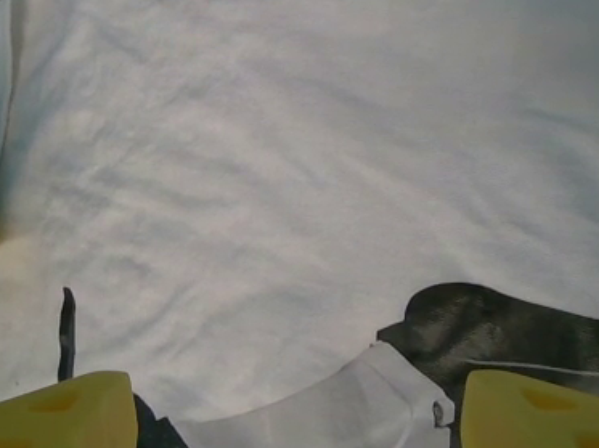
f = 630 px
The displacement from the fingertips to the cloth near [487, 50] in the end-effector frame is 51 millimetres right, 26 millimetres up and 96 millimetres forward.
